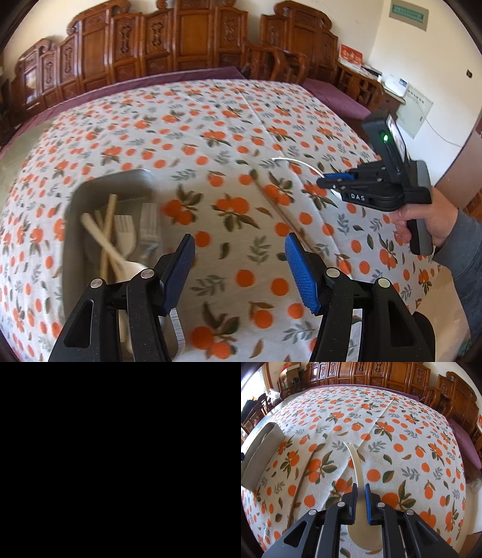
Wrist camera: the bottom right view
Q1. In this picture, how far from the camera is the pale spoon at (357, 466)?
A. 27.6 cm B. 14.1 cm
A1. B. 14.1 cm

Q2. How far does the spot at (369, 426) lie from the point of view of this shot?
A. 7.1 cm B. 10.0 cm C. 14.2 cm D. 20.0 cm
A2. D. 20.0 cm

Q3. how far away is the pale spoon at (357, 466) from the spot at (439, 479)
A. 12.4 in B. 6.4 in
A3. B. 6.4 in

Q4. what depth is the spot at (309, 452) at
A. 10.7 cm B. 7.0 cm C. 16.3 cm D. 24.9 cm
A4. C. 16.3 cm

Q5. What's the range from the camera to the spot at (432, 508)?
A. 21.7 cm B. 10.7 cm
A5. B. 10.7 cm

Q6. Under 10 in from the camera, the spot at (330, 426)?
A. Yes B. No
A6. A. Yes

